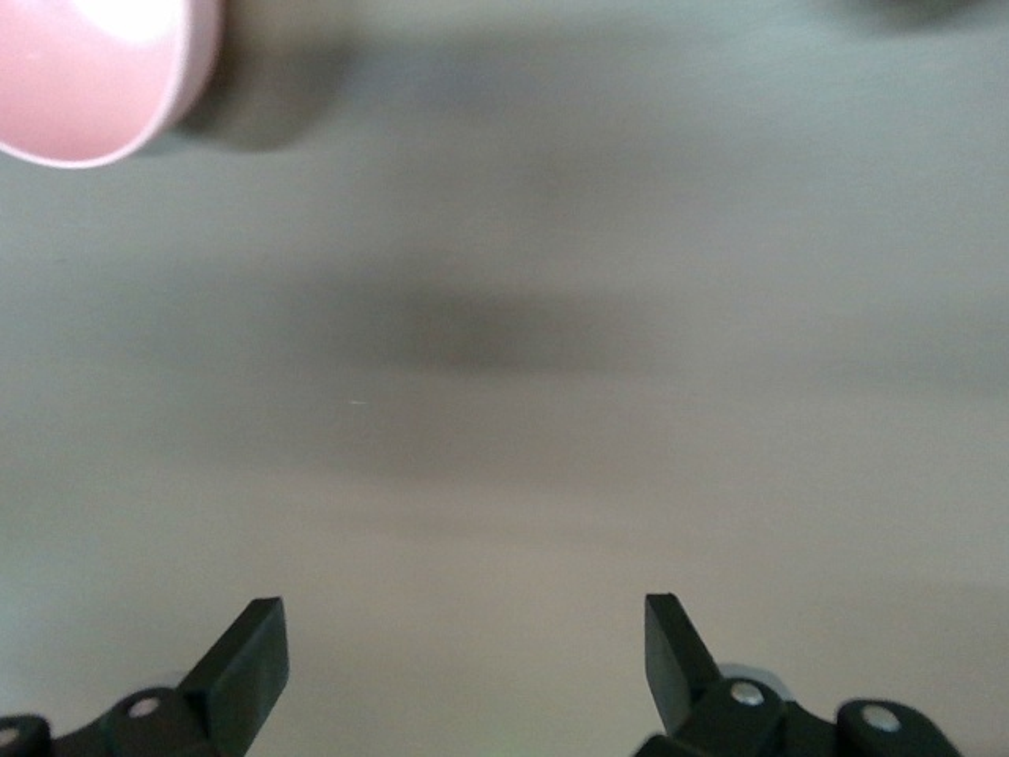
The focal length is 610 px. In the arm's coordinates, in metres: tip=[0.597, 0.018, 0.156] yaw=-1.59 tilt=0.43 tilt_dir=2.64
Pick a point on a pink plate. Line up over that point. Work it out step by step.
Pink plate: pixel (100, 74)
Where the gripper would land: (550, 345)
Error right in the picture ≈ -0.203 m
Error up in the picture ≈ 0.123 m
Picture right, in the arm's axes = (cos(yaw), sin(yaw)) = (cos(-1.59), sin(-1.59)) = (-0.019, -1.000)
Picture up, in the arm's axes = (-sin(yaw), cos(yaw)) = (1.000, -0.019)
Move = error right × picture right + error up × picture up = -0.203 × (-0.019, -1.000) + 0.123 × (1.000, -0.019) = (0.127, 0.201) m
Goal = tip + move = (0.597, 0.018) + (0.127, 0.201) = (0.724, 0.219) m
Length of the move = √(0.127² + 0.201²) = 0.238 m
Lined up before the move (within 0.02 m)? 0.238 ≥ 0.02, so no
